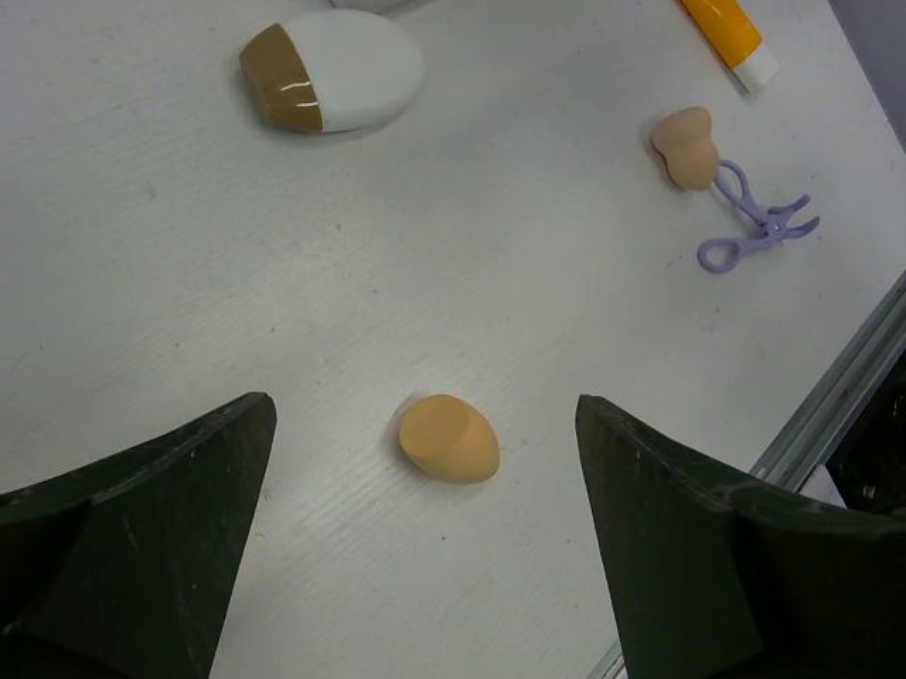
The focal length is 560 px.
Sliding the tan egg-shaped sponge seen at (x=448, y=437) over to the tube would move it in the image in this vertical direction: up.
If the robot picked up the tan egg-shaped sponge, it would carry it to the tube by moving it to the right in the frame.
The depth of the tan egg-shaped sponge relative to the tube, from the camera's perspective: closer.
